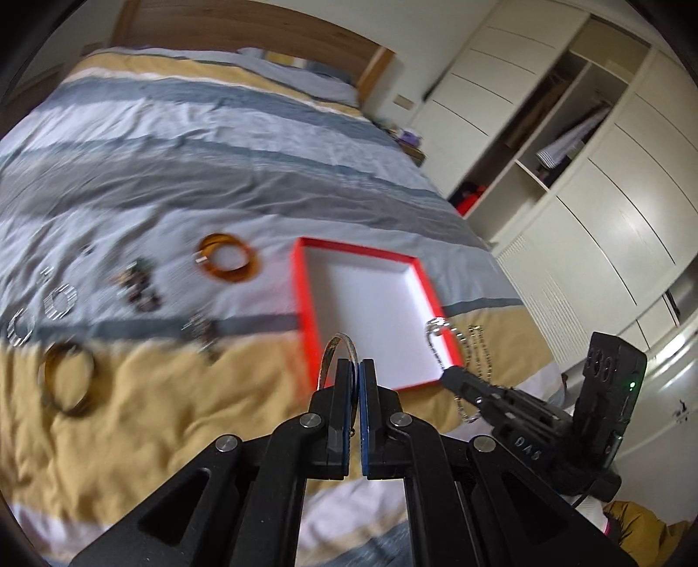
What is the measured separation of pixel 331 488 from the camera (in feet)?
0.704

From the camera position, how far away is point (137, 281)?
224 millimetres

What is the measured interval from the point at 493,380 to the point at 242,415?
400 mm

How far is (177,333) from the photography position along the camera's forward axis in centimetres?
22.5

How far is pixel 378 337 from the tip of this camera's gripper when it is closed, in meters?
0.231

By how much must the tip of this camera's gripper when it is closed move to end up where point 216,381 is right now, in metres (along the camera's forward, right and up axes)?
(0.088, -0.129, -0.043)

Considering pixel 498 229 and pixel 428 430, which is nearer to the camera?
pixel 428 430

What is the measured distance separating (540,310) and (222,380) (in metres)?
1.431

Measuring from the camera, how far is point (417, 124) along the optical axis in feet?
5.978

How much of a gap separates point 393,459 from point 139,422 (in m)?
0.222

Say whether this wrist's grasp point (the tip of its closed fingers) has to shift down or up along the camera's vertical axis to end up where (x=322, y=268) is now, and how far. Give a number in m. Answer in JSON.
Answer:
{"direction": "up", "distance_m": 0.076}

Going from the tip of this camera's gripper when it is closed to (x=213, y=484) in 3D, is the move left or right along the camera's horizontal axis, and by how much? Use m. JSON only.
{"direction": "left", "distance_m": 0.036}

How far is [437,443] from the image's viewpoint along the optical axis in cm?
6.7

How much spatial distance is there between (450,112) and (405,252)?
1739 mm

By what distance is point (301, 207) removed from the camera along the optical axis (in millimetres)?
449

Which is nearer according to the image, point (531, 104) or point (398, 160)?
point (398, 160)

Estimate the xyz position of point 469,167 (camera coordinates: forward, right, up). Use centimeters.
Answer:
(147.3, 73.1, 83.1)

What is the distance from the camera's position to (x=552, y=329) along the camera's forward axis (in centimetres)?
109.6

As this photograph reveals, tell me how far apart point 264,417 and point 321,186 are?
46.0cm

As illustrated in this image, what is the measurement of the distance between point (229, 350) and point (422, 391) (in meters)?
0.244

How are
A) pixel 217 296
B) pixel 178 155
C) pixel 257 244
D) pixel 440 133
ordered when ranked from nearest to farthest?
1. pixel 217 296
2. pixel 257 244
3. pixel 178 155
4. pixel 440 133

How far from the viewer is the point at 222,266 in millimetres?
304

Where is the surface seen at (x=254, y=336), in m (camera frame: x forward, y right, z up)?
(0.270, -0.107, -0.042)

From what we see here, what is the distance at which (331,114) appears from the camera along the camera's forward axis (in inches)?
40.67

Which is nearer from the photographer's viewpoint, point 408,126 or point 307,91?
point 307,91

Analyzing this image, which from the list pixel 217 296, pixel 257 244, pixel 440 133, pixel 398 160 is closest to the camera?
pixel 217 296

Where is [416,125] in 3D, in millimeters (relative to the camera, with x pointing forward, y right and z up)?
(1830, 498, 1395)
